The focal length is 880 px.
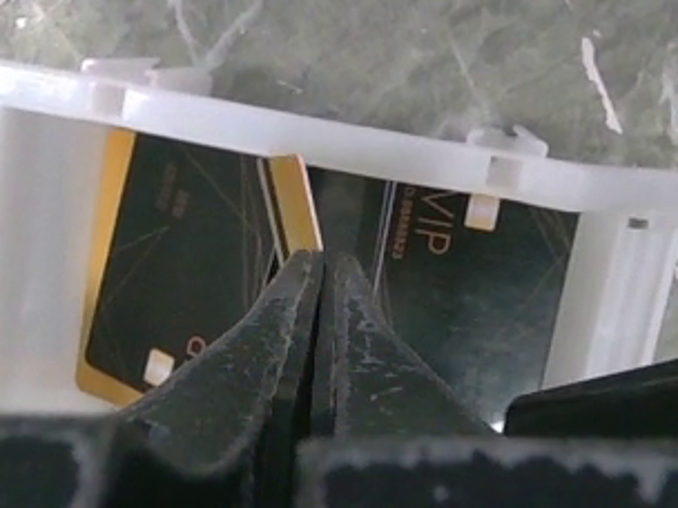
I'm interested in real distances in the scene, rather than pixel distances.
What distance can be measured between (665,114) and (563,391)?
0.13 meters

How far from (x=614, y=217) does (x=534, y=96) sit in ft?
0.17

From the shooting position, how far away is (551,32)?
25.5cm

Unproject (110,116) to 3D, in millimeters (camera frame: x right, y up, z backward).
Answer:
(-51, 31, -194)

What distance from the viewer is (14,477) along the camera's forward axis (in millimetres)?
34

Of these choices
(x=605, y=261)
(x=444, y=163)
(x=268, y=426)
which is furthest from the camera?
(x=605, y=261)

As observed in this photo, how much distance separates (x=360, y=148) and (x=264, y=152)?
2.1cm

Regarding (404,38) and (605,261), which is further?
(404,38)

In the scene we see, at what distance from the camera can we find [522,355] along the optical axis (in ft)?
0.86

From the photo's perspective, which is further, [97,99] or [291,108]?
[291,108]

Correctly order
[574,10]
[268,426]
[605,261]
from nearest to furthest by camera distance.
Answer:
[268,426] < [605,261] < [574,10]

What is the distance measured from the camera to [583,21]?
254 mm

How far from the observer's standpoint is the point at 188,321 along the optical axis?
26.4 cm

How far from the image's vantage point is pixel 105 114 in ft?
0.64

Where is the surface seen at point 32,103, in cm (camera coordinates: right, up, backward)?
(-6.9, 3.4, -19.5)

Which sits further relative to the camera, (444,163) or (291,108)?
(291,108)

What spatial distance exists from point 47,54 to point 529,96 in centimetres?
15.1

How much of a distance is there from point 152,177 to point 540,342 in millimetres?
125

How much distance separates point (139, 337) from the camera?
27.2cm

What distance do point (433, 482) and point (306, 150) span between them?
0.16 meters

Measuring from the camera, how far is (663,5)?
0.821 feet

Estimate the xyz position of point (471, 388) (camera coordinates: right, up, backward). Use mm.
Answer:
(40, -40, -266)

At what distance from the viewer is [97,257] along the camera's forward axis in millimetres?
274
